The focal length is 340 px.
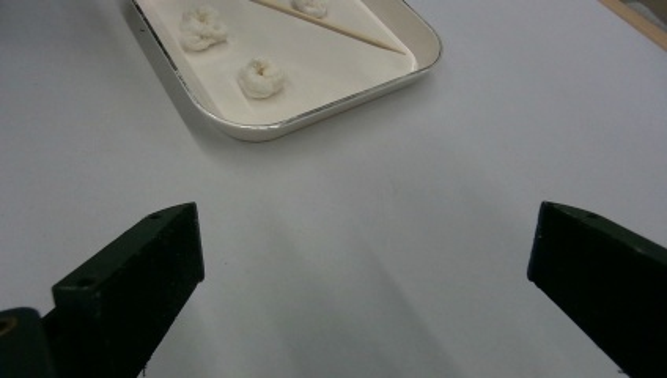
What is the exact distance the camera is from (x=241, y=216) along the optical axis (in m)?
0.144

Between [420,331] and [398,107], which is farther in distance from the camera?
[398,107]

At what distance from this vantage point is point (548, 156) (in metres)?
0.200

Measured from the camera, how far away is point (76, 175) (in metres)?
0.139

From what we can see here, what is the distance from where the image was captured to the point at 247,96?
0.572 ft

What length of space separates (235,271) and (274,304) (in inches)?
0.79

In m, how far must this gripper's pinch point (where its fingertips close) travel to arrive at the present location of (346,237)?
0.039

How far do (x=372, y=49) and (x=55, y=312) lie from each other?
0.667 ft

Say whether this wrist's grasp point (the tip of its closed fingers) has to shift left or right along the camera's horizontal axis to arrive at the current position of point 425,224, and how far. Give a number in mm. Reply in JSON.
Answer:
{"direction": "right", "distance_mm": 35}

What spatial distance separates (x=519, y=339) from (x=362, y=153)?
0.107 m

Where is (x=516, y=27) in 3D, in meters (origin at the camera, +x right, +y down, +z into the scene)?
(0.145, -0.127, 0.266)

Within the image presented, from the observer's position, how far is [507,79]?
0.230m

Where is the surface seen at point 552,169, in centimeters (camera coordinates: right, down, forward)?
(12.8, -1.2, 19.6)

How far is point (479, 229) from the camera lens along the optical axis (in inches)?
6.49

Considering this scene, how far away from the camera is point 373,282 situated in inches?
5.56

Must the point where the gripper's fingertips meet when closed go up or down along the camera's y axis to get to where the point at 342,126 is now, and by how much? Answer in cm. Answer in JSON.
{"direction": "up", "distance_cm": 4.1}

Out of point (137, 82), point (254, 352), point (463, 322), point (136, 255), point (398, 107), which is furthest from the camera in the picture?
point (398, 107)

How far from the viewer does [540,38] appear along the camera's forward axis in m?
0.265

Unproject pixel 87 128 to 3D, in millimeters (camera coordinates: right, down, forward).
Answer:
(-109, -27, 151)

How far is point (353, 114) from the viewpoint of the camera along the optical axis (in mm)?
186

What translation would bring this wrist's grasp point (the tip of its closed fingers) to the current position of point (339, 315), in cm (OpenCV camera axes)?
(-0.6, 4.0, 1.9)

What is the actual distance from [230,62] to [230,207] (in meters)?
0.086

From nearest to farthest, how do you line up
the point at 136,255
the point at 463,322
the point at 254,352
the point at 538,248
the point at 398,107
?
1. the point at 136,255
2. the point at 538,248
3. the point at 254,352
4. the point at 463,322
5. the point at 398,107

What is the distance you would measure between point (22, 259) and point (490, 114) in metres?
0.236

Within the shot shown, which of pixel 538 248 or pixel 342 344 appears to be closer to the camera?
pixel 538 248

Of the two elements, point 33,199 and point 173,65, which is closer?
point 33,199

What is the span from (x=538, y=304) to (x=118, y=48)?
241mm
